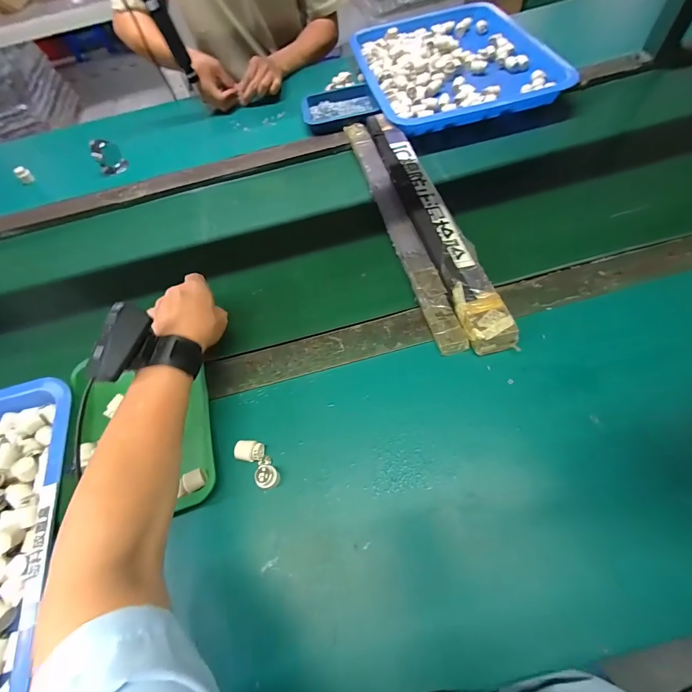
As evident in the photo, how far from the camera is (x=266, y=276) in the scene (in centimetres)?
49.8

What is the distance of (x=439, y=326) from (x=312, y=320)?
16.9 centimetres

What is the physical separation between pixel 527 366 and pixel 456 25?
88.9cm

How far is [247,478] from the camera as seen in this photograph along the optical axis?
0.355 meters

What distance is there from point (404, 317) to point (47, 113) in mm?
2574

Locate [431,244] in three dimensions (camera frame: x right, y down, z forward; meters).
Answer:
(0.115, -0.137, 0.457)

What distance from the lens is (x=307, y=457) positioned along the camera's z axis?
0.366m

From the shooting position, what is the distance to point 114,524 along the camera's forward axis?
0.776ft

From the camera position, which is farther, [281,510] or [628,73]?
[628,73]

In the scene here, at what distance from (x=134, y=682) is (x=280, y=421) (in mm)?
235

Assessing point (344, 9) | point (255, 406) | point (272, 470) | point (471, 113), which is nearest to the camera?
point (272, 470)

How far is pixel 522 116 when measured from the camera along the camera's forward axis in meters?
0.678

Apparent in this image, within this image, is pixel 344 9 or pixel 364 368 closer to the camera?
pixel 364 368

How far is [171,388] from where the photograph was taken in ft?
1.019

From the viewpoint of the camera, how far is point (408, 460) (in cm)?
35.3

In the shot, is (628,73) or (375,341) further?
(628,73)

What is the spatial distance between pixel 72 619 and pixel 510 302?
48.6cm

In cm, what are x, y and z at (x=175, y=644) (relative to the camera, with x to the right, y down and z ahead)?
(-10.3, 18.0, 20.6)

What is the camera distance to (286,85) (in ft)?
2.619

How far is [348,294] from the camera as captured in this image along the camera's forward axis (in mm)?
480

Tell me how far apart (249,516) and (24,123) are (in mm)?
2560

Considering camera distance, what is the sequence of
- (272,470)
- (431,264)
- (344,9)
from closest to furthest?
(272,470) → (431,264) → (344,9)

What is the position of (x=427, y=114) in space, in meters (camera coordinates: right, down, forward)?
(0.151, -0.426, 0.626)
